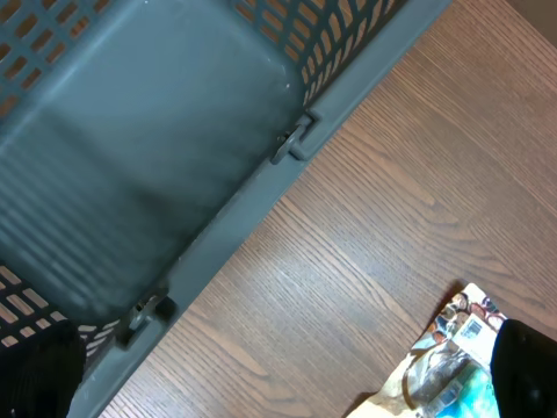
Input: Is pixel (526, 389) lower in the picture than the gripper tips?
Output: yes
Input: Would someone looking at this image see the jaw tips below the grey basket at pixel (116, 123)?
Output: yes
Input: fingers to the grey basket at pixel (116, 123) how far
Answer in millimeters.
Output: 364
